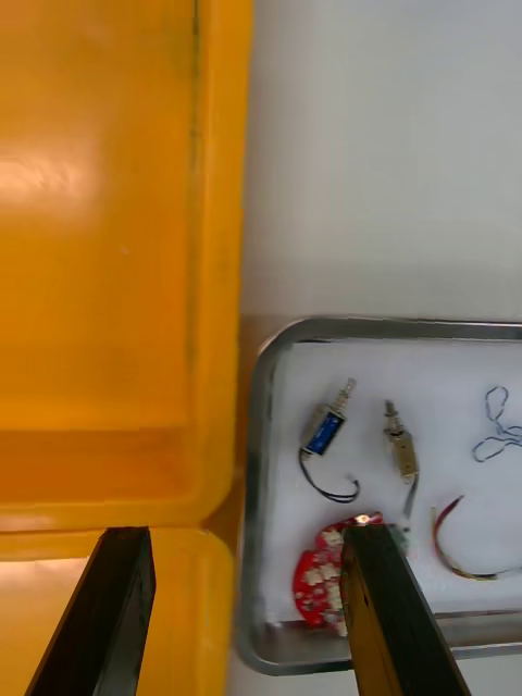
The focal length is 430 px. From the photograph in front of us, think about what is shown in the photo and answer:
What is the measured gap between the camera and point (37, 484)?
210 millimetres

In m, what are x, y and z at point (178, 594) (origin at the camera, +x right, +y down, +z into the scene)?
(-0.051, 0.181, 0.299)

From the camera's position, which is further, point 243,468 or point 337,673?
point 337,673

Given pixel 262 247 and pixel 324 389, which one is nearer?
pixel 262 247

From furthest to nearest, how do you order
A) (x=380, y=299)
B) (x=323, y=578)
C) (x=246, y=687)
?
(x=246, y=687) → (x=323, y=578) → (x=380, y=299)

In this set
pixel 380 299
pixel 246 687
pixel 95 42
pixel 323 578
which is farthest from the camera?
pixel 246 687

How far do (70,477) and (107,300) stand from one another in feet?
0.316

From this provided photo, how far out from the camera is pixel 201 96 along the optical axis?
20.4cm

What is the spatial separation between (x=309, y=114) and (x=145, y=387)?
0.597ft

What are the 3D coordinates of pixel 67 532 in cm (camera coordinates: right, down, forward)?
(-8.7, 9.3, 20.3)

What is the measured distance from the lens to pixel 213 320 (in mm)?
185

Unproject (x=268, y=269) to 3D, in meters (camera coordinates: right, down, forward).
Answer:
(0.010, -0.040, 0.252)

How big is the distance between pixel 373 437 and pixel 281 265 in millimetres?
132

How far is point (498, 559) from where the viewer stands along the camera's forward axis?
0.331m

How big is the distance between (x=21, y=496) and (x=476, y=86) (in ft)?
1.074

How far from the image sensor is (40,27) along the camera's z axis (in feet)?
0.672

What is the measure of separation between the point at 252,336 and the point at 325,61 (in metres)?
0.157

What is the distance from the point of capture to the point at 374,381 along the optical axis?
27.7cm

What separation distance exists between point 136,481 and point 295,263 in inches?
5.86

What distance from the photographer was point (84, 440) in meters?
0.251

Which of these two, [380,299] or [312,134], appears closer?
[312,134]

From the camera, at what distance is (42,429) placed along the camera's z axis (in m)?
0.254

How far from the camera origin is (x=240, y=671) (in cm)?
32.5
